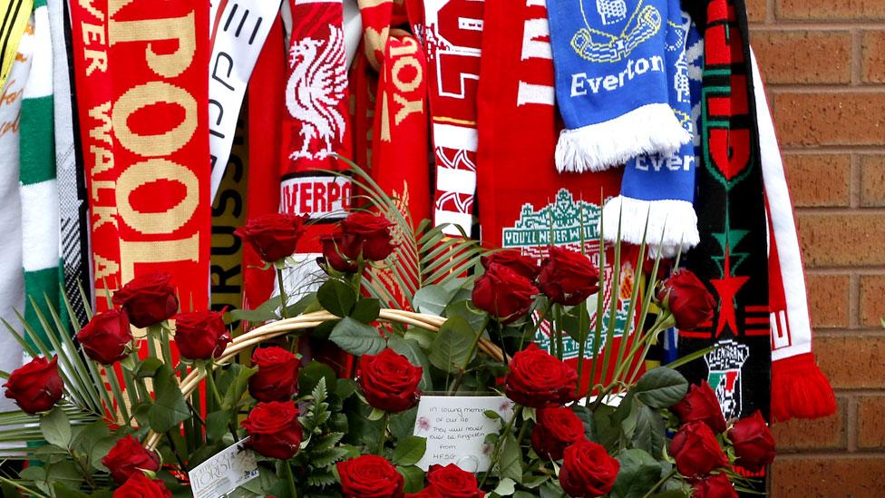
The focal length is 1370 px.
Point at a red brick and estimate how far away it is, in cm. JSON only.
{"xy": [803, 56], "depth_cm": 194.8}
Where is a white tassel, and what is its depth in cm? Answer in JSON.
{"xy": [621, 140], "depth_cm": 164.4}
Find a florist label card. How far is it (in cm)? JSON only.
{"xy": [459, 429], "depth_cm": 120.0}
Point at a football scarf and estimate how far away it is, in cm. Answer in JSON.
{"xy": [788, 292], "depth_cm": 176.1}
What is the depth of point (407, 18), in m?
1.69
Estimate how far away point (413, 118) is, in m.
1.64
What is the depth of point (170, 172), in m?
1.61
